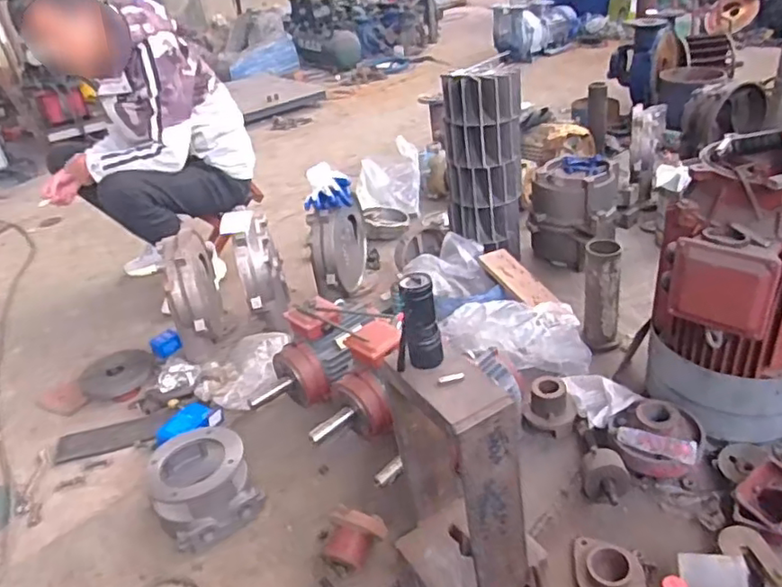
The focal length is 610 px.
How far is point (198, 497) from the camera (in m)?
1.170
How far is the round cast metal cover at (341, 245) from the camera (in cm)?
184.5
